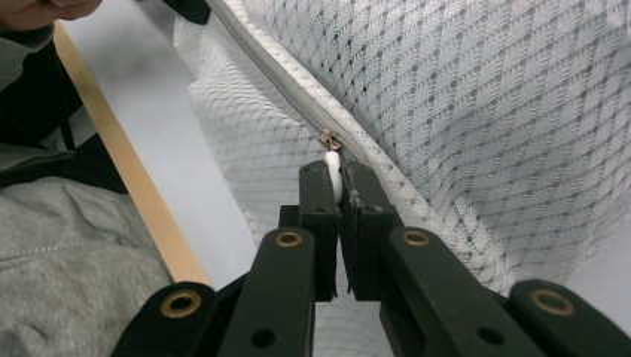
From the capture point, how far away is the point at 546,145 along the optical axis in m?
0.120

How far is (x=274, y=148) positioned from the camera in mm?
167

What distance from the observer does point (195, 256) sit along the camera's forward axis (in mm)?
219

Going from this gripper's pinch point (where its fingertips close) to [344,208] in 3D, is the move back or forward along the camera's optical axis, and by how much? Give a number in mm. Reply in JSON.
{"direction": "back", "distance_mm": 19}

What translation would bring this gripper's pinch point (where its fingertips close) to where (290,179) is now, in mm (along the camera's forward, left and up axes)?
(49, 21, 6)

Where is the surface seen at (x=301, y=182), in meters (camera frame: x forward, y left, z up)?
(0.094, 0.004, -0.001)

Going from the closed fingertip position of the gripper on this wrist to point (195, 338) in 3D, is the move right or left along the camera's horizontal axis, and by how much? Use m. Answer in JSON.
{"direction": "left", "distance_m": 0.027}

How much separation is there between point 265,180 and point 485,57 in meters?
0.115

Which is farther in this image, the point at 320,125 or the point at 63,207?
the point at 63,207

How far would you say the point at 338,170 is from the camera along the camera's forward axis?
11.0 centimetres

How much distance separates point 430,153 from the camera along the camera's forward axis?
136mm

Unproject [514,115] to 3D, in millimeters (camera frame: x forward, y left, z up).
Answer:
(120, -74, 24)

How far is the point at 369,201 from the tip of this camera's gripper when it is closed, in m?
0.031

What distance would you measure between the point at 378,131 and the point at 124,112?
27.2 cm

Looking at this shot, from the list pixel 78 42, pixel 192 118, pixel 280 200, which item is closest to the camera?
pixel 280 200

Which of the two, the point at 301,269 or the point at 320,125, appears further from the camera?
the point at 320,125

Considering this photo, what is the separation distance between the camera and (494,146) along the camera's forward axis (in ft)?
0.421

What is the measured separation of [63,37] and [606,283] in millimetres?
567

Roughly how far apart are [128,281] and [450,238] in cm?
22.5

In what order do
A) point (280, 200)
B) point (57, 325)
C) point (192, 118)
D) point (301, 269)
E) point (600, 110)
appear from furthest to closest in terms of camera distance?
1. point (192, 118)
2. point (57, 325)
3. point (280, 200)
4. point (600, 110)
5. point (301, 269)

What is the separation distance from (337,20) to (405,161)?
0.068 m

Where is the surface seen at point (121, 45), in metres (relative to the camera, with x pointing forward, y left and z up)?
(0.353, 0.213, 0.146)

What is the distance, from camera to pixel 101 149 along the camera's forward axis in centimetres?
34.9

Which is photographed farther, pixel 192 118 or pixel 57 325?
pixel 192 118

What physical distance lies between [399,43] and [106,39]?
1.242 ft

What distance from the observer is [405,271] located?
0.063m

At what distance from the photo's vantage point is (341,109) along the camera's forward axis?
13.1 cm
